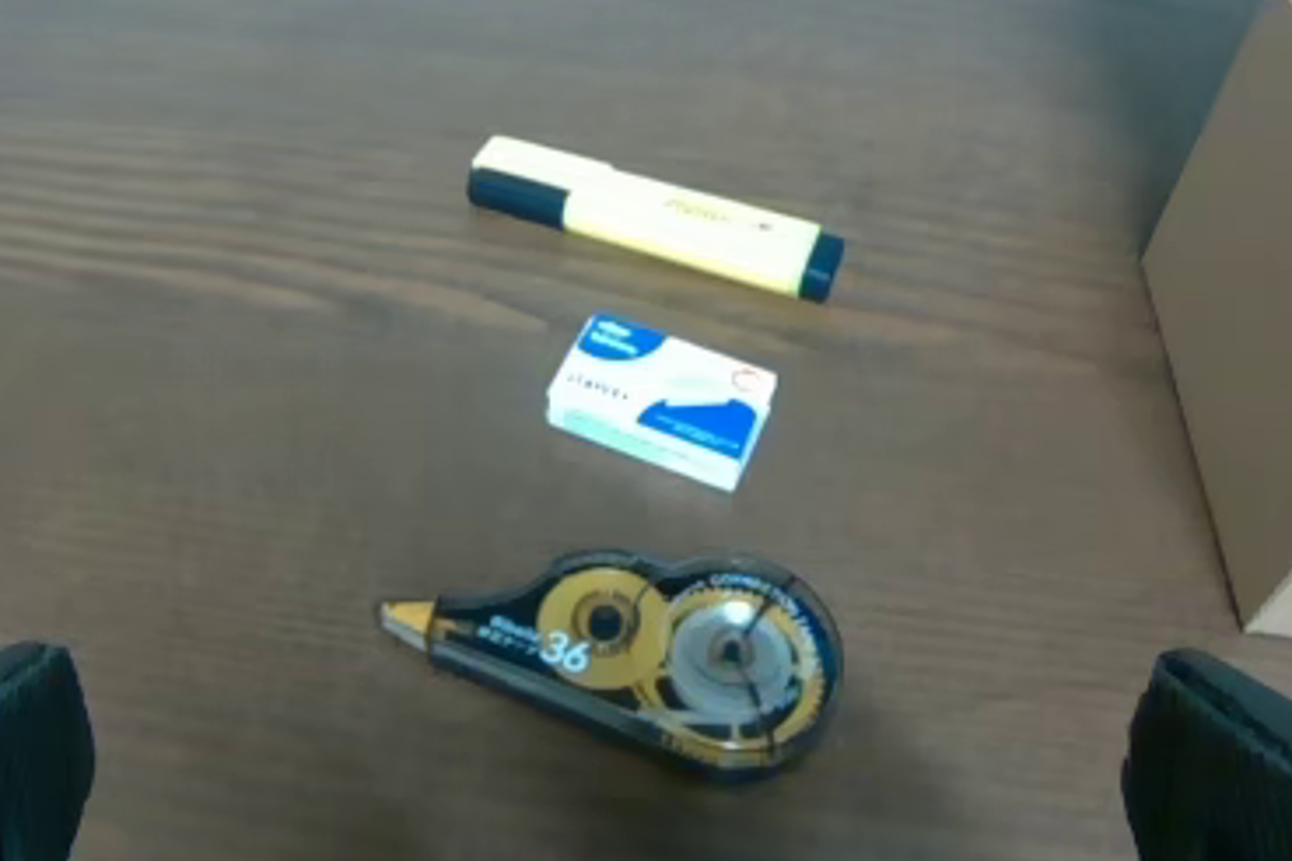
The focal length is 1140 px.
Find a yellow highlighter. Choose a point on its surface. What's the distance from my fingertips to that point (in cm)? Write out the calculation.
Where the fingertips would meet: pixel (589, 712), depth ≈ 9.5 cm
Yellow highlighter: pixel (768, 250), depth ≈ 33.6 cm
Forward = object depth - fingertip depth = 33.6 - 9.5 = 24.1 cm
Right of the fingertips ≈ 5.0 cm
Down from the fingertips ≈ -5.2 cm
Distance = sqrt(forward^2 + right^2 + down^2) = sqrt(24.1^2 + 5.0^2 + (-5.2)^2) = 25.2 cm
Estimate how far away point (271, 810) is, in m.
0.22
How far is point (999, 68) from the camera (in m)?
0.44
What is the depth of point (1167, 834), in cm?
9.0
